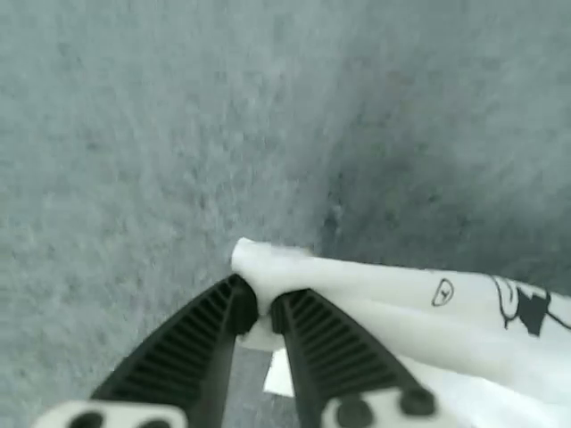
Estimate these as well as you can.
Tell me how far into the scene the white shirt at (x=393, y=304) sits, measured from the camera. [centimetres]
~14.1 centimetres.
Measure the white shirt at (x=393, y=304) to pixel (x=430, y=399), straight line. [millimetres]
~68 millimetres.
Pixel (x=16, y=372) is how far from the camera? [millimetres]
~272 millimetres.
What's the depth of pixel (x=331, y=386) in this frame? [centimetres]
~8.5 centimetres.
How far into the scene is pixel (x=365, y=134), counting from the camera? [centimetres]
~30.3 centimetres.
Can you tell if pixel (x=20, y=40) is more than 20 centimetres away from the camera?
Yes.
